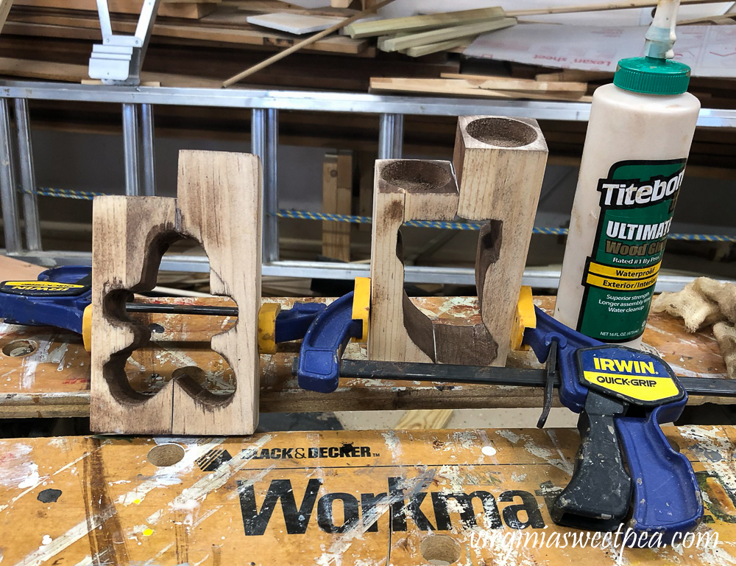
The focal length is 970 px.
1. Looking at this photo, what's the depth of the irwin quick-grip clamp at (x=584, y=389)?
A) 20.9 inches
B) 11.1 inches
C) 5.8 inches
A) 20.9 inches
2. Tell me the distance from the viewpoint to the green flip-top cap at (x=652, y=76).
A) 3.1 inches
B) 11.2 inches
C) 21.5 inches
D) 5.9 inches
C) 21.5 inches
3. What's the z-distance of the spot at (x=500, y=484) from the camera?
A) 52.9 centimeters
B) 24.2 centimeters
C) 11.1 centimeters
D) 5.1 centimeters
A) 52.9 centimeters
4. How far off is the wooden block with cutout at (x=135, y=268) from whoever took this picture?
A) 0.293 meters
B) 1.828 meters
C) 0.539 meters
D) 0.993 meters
C) 0.539 meters
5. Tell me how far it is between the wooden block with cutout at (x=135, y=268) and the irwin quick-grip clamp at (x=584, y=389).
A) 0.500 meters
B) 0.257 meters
B) 0.257 meters
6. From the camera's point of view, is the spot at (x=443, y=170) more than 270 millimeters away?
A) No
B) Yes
B) Yes
